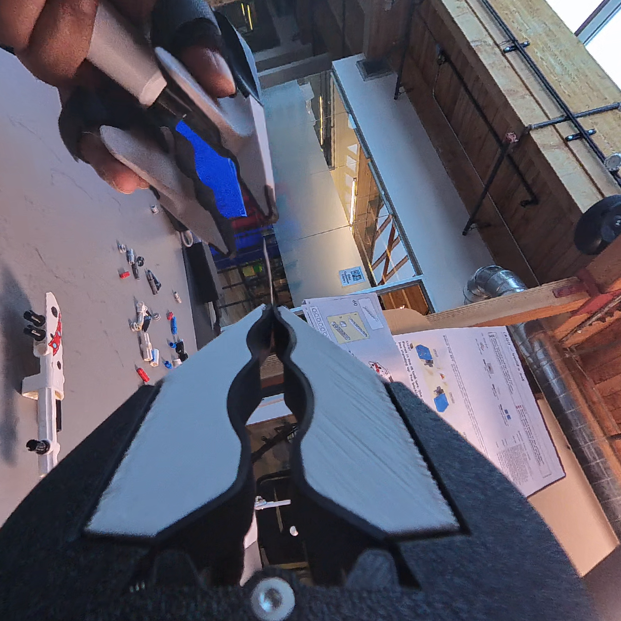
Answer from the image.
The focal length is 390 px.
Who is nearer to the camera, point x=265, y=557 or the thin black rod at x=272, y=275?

Point x=265, y=557 is closer.

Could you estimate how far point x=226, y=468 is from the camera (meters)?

Roughly 0.070m from the viewpoint.

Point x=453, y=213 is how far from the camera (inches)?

Roughly 195.5in from the viewpoint.

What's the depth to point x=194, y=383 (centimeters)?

About 9.3cm from the camera.

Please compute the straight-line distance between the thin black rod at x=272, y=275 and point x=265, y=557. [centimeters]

Looks like 341.4cm.

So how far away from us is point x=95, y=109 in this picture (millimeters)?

The camera is 183mm from point x=95, y=109.

